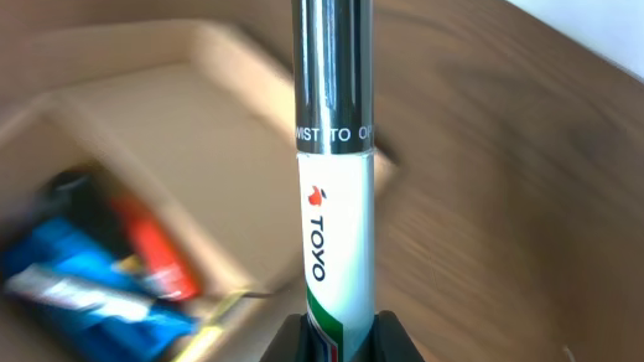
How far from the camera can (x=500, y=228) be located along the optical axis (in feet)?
1.126

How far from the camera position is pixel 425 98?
375 millimetres

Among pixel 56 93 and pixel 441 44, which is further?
pixel 441 44

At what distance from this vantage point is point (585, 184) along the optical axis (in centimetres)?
35.3

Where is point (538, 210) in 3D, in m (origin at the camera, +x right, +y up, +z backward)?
(0.194, -0.026, -0.347)

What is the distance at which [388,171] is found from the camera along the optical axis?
35.7 cm

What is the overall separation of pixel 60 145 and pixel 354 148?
0.297 meters

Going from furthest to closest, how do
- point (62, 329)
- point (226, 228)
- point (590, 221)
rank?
point (590, 221), point (62, 329), point (226, 228)

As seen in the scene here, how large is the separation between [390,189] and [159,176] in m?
0.189

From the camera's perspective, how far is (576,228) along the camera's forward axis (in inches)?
13.50

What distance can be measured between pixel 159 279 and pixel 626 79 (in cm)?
46.4

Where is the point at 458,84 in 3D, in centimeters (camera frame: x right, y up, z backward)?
(13.1, 9.1, -37.8)

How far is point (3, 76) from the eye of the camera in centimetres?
37.9

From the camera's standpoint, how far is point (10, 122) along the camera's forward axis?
0.262m

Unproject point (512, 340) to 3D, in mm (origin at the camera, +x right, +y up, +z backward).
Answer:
(158, -132, -319)

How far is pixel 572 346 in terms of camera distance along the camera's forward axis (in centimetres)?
31.7

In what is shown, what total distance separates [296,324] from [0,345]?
0.887 ft

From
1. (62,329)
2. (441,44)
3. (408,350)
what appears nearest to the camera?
(408,350)

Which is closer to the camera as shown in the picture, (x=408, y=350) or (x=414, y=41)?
(x=408, y=350)

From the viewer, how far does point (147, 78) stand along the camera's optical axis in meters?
0.315

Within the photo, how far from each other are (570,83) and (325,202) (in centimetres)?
40.1

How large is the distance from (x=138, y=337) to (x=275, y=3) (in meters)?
0.319

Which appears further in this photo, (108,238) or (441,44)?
(441,44)
